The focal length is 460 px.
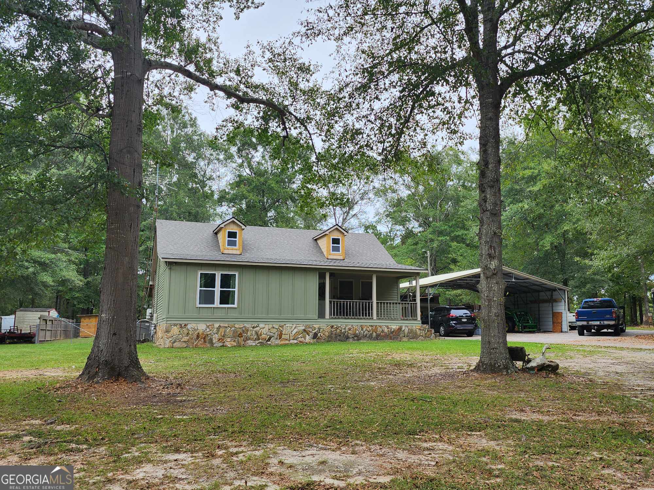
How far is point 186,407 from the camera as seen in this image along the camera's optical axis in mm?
5719

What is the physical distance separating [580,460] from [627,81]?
27.8ft

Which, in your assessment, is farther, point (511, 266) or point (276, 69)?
point (511, 266)

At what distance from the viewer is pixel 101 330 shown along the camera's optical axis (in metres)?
7.47

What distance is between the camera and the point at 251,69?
10.9 meters

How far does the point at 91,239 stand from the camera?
9.63m

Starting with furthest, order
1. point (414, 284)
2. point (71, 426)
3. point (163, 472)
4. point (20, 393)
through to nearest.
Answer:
point (414, 284) > point (20, 393) > point (71, 426) > point (163, 472)

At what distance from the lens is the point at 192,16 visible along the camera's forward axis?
10547mm

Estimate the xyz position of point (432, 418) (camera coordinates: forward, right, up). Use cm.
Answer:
(493, 113, -186)

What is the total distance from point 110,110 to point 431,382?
7.89m

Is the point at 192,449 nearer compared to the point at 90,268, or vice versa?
the point at 192,449

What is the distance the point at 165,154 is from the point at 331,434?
9457 mm

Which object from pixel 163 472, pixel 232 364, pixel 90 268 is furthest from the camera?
pixel 90 268

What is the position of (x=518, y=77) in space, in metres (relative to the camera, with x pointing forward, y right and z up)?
(8.59, 3.56, 3.12)

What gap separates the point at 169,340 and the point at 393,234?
2778 centimetres

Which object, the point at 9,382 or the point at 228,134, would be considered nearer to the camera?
the point at 9,382

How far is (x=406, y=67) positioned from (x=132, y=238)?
622 centimetres

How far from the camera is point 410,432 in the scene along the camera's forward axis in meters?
4.37

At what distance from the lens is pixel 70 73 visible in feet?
25.4

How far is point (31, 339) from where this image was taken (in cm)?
2286

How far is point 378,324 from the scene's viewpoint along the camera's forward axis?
20.2 meters

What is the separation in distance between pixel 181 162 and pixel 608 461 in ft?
113

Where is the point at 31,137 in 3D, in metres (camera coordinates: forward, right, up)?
(7.24, -4.63, 1.69)
